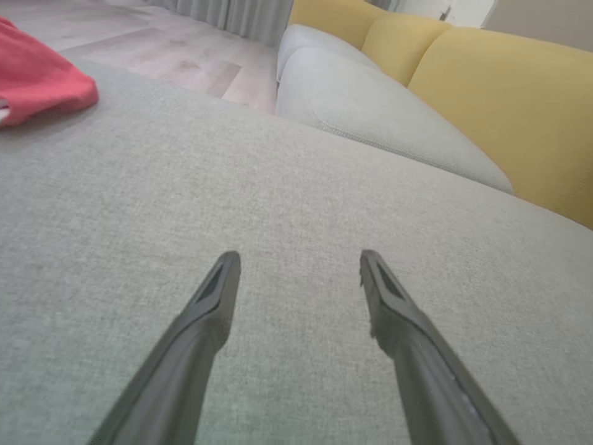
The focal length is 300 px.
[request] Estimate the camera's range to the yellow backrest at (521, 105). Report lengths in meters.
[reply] 0.834 m.
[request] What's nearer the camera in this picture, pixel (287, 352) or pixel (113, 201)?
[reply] Pixel (287, 352).
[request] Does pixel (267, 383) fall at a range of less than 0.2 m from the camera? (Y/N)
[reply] Y.
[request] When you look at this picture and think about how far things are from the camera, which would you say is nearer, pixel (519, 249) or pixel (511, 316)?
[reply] Pixel (511, 316).
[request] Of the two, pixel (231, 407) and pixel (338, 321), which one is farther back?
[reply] Pixel (338, 321).
